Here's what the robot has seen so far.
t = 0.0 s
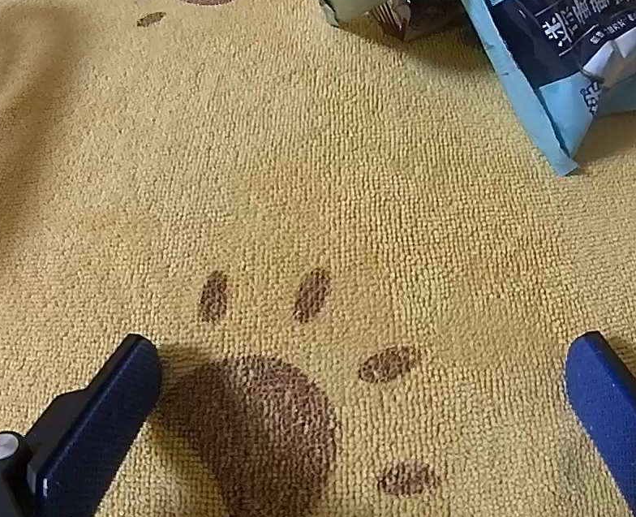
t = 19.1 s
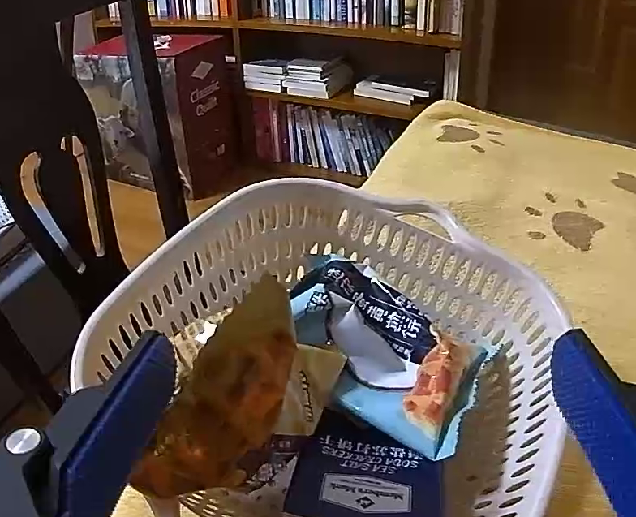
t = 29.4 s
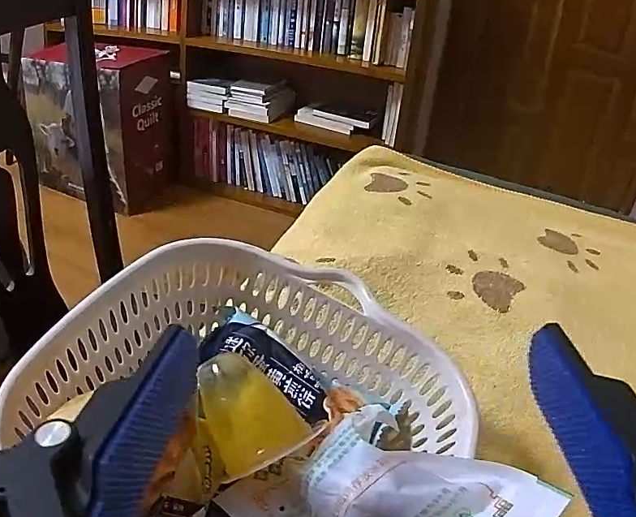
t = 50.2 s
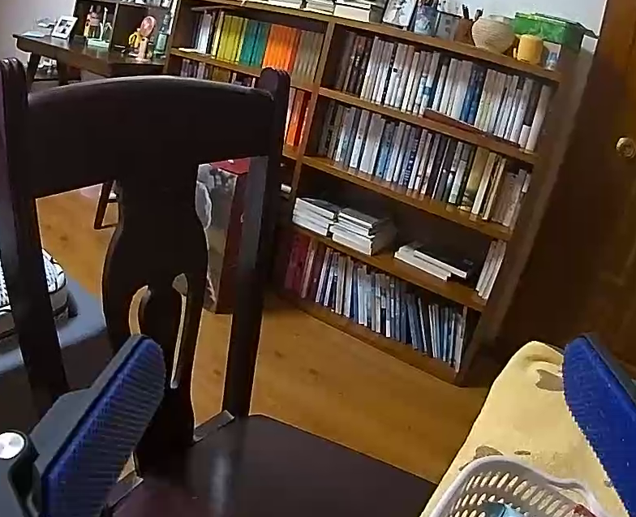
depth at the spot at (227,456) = 27.2 in.
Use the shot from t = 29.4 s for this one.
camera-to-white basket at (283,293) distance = 9.5 in.
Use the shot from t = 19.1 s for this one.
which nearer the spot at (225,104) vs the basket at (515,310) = The basket at (515,310).
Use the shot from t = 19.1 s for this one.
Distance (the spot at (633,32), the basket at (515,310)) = 61.1 in.
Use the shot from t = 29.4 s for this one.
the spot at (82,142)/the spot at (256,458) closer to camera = The spot at (256,458).
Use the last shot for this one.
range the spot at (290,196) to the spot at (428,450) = 40.3 in.
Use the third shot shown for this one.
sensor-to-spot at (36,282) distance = 23.1 in.
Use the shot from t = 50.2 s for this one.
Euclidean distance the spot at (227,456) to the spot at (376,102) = 50.5 in.
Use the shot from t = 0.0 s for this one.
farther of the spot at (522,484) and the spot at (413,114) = The spot at (413,114).
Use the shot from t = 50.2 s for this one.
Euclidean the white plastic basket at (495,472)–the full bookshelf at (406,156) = 57.8 in.
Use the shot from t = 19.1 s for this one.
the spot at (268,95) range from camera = 67.2 in.
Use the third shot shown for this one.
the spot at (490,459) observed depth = 9.7 in.
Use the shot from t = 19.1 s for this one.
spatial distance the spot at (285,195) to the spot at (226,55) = 63.8 in.
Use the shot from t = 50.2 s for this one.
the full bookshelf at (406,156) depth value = 65.1 in.
